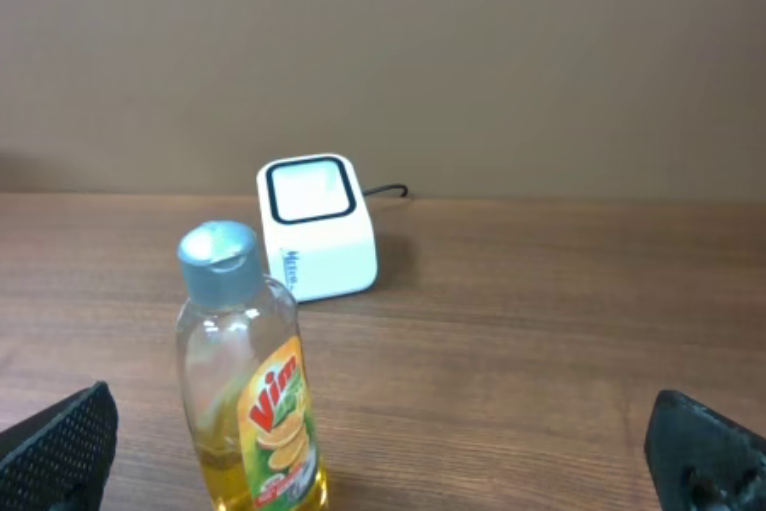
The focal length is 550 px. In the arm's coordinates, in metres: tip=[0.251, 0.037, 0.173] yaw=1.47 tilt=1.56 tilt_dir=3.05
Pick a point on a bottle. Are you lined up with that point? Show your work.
Bottle: at (238, 333)
Going straight down, the gripper lands: below the picture
Offset right in the picture ≈ -0.065 m
Offset up in the picture ≈ 0.114 m
Picture right, in the arm's axes = (cos(yaw), sin(yaw)) = (cos(1.47), sin(1.47)) = (0.101, 0.995)
Picture up, in the arm's axes = (-sin(yaw), cos(yaw)) = (-0.995, 0.101)
Move = offset right × picture right + offset up × picture up = -0.065 × (0.101, 0.995) + 0.114 × (-0.995, 0.101) = (-0.120, -0.053) m
Goal = tip + move = (0.251, 0.037) + (-0.120, -0.053) = (0.131, -0.016) m
Distance to move = √((-0.120)² + (-0.053)²) = 0.131 m
Lined up (within 0.02 m)? 0.131 ≥ 0.02, so no
